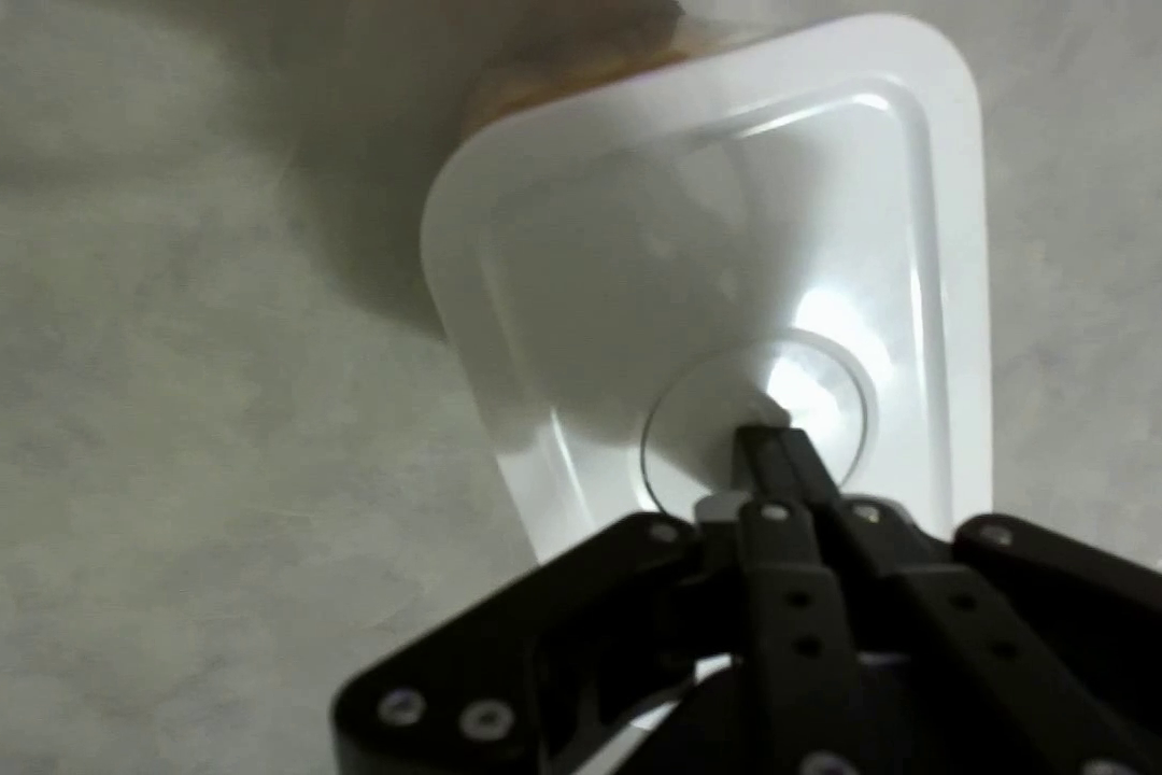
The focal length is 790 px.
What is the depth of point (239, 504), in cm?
34.6
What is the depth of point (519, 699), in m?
0.088
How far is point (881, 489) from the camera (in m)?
0.188
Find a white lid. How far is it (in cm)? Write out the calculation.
Location: (705, 229)
Edge pixels: (438, 305), (985, 269)
Size in the image = sqrt((985 - 438)^2 + (305 - 269)^2) = 548 px
Real size: about 11.3 cm
Depth = focal length * real size / size in the image = 790 * 11.3 / 548 = 16.3 cm
